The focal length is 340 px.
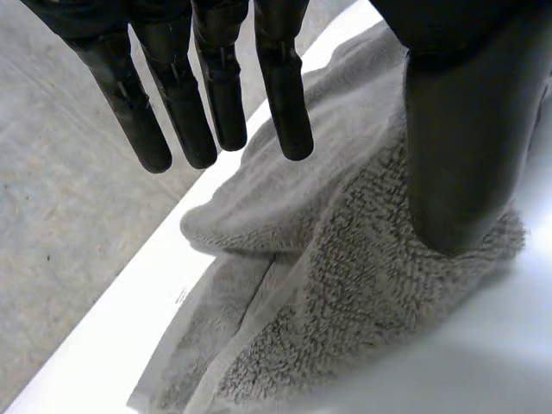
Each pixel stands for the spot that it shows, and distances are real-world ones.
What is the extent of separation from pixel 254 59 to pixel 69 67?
36.7cm

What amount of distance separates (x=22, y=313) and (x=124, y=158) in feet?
0.930

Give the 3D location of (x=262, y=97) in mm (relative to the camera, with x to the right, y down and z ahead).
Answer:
(-32, -250, 754)

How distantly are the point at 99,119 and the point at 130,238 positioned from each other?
20.9cm

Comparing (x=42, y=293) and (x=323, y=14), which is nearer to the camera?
(x=42, y=293)

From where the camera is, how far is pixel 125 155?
591 millimetres

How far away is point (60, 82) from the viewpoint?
543 millimetres

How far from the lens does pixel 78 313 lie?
1.756 feet

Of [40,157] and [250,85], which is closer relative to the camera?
[40,157]

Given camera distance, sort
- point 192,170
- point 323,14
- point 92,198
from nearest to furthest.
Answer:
point 92,198, point 192,170, point 323,14

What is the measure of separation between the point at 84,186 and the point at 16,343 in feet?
0.821

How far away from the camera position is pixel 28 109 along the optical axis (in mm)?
516

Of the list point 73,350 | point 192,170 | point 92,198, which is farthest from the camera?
point 192,170

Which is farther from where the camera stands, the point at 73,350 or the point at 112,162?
the point at 112,162

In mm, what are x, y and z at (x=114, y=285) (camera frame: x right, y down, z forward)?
(-266, 123, 552)

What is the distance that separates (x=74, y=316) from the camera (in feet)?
1.747

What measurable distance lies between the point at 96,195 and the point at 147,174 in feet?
0.300

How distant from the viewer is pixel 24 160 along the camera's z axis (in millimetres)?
510

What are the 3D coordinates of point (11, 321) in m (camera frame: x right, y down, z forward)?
(-0.387, 0.163, 0.490)

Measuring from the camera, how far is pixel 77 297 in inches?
21.11

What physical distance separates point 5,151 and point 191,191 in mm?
282

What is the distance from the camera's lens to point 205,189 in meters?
0.575

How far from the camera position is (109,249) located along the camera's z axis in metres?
0.567
